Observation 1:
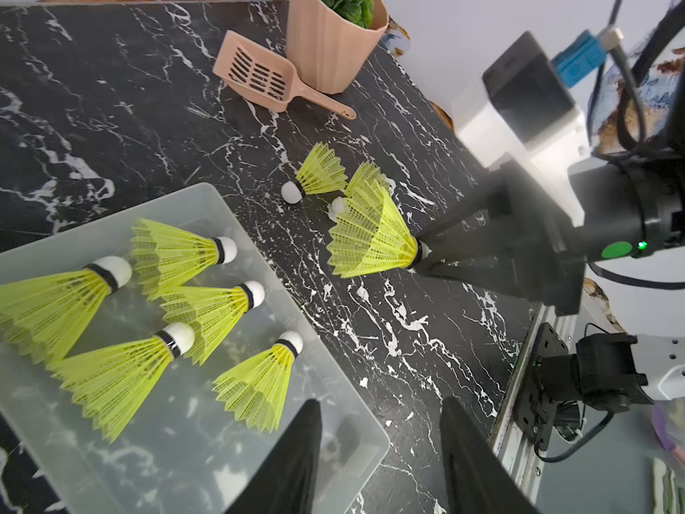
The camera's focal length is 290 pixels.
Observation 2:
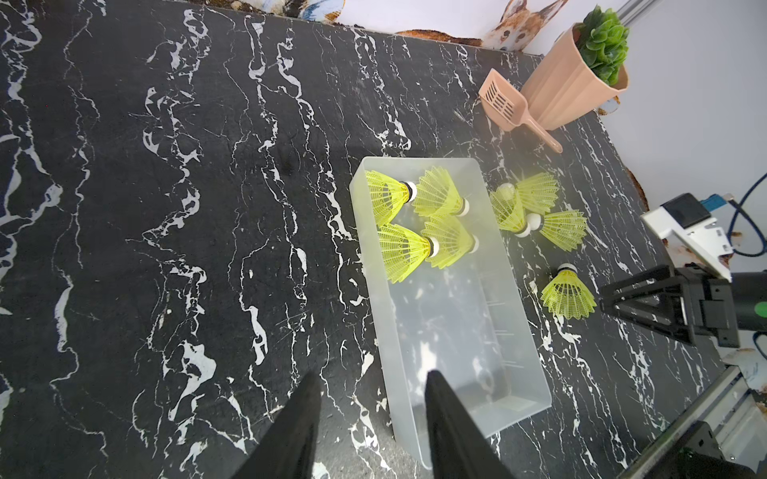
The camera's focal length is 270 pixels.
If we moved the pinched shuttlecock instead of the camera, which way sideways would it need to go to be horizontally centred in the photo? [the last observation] left
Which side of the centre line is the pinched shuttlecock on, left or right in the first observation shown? left
